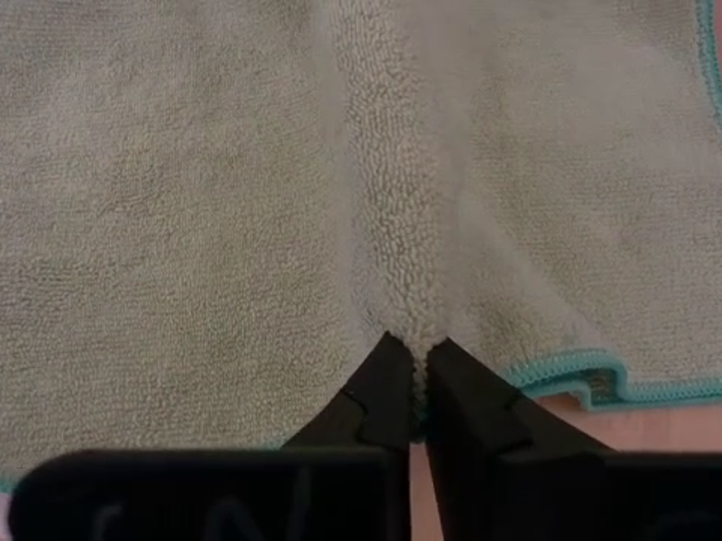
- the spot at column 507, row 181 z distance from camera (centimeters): 17.8
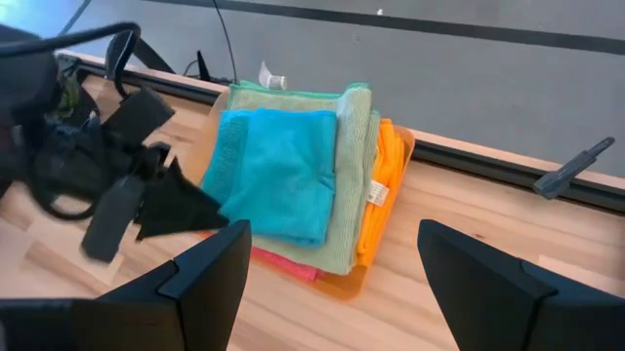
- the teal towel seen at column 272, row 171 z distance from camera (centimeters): 35.1
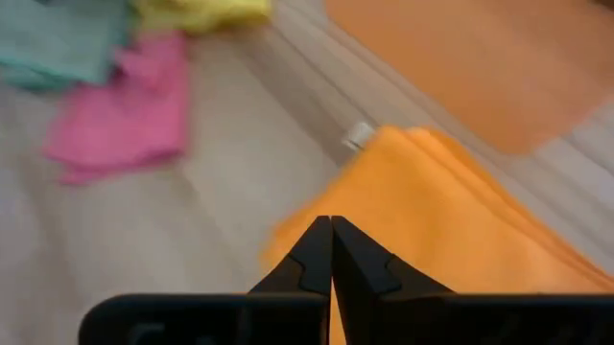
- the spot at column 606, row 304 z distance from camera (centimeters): 3.6
